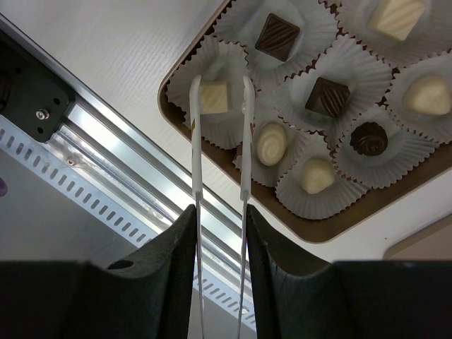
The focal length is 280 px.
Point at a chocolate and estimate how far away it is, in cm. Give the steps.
Pixel: (278, 37)
Opposite edges: (262, 30), (293, 44)
Span in the image = √((293 - 262)² + (44 - 30)²) = 34 px
Physical span ≈ 2.5 cm
Depth = focal length × physical span / span in the image = 280 × 2.5 / 34 = 20.6 cm
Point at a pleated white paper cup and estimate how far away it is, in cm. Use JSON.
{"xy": [219, 60], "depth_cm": 21.5}
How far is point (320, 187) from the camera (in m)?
0.254
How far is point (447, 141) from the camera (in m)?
0.203
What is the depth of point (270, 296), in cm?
6.8
